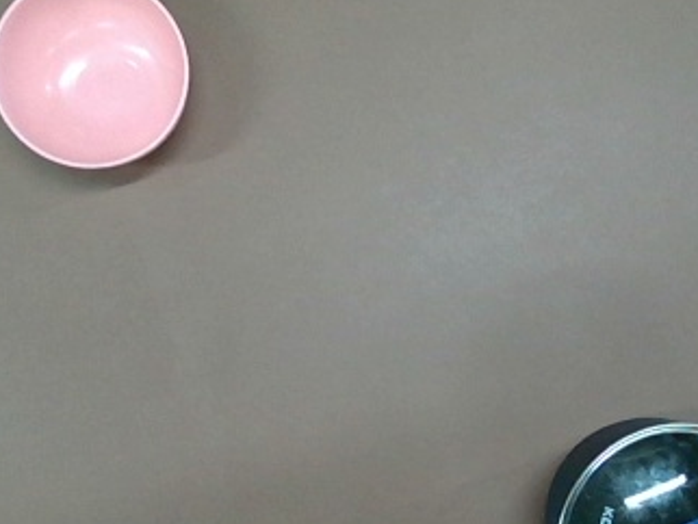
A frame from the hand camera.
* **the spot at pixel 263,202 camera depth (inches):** 26
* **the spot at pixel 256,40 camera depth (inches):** 26
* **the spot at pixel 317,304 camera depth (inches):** 26
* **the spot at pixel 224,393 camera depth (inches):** 26
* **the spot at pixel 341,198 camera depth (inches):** 26
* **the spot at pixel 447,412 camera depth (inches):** 25
